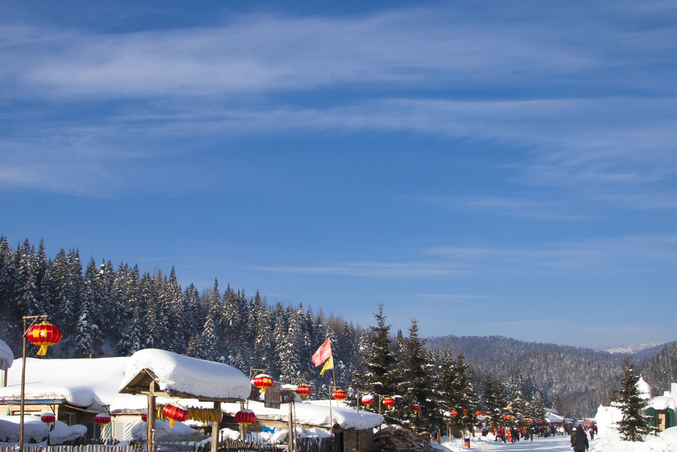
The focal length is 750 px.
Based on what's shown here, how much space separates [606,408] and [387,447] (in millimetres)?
54067

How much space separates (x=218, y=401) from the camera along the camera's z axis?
22340mm

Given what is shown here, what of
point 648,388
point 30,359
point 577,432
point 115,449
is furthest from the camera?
point 648,388

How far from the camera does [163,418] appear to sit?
26.9 meters

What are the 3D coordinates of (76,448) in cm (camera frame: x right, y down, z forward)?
(-521, 442, 1429)

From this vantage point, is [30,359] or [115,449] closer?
[115,449]

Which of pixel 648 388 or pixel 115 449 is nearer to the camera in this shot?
pixel 115 449

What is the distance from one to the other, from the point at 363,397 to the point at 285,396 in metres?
14.4

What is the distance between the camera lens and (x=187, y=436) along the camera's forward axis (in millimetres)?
22999

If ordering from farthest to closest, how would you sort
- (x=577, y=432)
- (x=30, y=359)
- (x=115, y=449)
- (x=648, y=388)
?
1. (x=648, y=388)
2. (x=30, y=359)
3. (x=577, y=432)
4. (x=115, y=449)

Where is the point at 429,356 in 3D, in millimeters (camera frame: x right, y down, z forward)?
(6366, 9328, 54007)

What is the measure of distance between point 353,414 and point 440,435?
85.6ft

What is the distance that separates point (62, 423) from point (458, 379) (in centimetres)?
4533

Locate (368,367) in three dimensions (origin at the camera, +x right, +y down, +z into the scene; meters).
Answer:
(1.67, 8.31, 44.15)

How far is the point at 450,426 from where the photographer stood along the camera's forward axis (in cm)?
6393

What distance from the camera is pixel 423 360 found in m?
48.9

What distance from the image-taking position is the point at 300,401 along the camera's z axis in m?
43.7

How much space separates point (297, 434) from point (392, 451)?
36.5 feet

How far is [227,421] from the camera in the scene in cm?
3246

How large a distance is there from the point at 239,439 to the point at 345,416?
8.63 meters

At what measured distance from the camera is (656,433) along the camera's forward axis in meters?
59.7

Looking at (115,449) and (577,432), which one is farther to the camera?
(577,432)

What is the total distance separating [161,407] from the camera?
2089cm
